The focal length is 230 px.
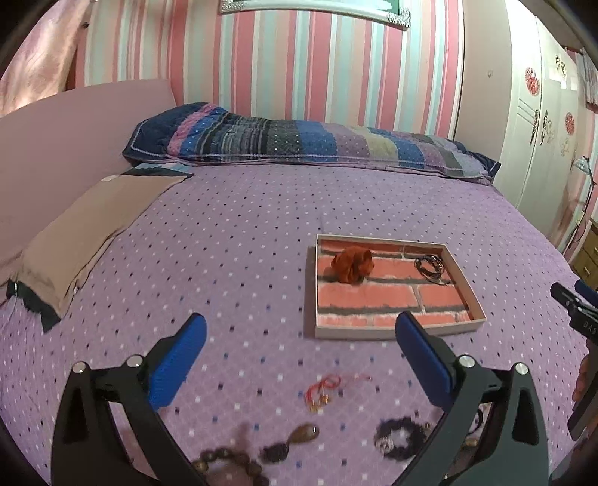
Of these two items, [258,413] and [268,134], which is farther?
[268,134]

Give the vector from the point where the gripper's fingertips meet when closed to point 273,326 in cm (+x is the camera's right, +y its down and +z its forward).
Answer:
(-4.2, 9.8, 22.5)

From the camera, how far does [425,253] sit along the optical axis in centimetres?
52.3

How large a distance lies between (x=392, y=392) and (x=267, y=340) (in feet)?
0.679

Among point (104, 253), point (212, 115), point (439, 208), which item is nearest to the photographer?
point (104, 253)

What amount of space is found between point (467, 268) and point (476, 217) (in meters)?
0.399

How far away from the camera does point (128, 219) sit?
580 millimetres

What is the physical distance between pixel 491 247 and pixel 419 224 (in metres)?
0.288

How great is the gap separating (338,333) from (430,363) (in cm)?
27.6

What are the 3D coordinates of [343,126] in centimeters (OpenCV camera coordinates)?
(29.0, -78.2, 135.3)

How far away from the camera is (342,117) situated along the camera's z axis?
4.920ft

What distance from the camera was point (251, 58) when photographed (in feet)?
3.977

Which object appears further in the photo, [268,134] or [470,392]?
[268,134]

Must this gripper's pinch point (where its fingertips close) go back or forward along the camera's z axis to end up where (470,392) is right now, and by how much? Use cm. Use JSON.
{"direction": "back", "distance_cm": 8.5}

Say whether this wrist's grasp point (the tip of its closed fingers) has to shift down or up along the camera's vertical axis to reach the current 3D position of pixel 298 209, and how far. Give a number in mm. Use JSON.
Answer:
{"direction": "up", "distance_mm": 139}

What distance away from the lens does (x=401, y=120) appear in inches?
58.26

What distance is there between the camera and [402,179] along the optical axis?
3.207ft

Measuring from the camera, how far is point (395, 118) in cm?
147.7

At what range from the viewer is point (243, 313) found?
371 millimetres

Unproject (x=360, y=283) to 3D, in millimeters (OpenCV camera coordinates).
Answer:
(123, 77, 443)

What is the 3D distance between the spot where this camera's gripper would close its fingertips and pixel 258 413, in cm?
21.6

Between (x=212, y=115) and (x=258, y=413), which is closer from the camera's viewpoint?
(x=258, y=413)

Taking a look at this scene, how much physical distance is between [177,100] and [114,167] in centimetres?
90.1

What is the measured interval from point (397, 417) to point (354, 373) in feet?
0.314

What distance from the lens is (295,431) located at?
215 millimetres

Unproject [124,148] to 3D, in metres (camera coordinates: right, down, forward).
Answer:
(-0.926, -0.510, 0.881)

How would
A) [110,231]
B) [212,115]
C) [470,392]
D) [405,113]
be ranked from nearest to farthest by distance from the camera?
[470,392] → [110,231] → [212,115] → [405,113]
